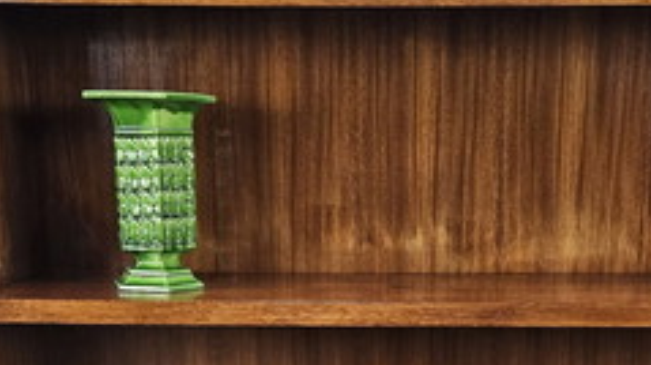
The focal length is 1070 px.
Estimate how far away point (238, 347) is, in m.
1.511
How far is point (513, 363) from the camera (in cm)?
150.4
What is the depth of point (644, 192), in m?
1.450
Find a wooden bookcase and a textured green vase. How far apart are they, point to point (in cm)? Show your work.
Wooden bookcase: at (423, 284), depth ≈ 138.9 cm
Textured green vase: at (153, 186), depth ≈ 128.3 cm
Offset in the image plane ≈ 34.5 cm
Depth offset = 138.9 − 128.3 = 10.6 cm
Straight-line distance = √(offset in the image plane² + depth offset²) = √(34.5² + 10.6²) = 36.1 cm
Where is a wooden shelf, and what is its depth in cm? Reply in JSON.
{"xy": [431, 300], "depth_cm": 125.9}
